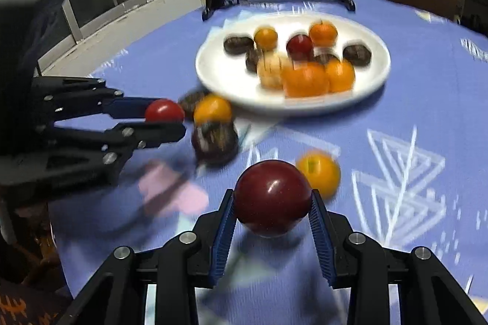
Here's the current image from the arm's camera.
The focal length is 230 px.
Query: Is the dark red fruit at (x=272, y=196) too wide to fit between gripper fingers that open to 5 cm?
Result: no
Query: In the camera's frame, what displacement brings the loose yellow-orange fruit at (x=317, y=173) to where the dark red fruit at (x=272, y=196) is? Give left/right, up/down and forward/back. Answer in cm.
Result: 3.0 cm to the left, then 0.3 cm down, then 5.0 cm back
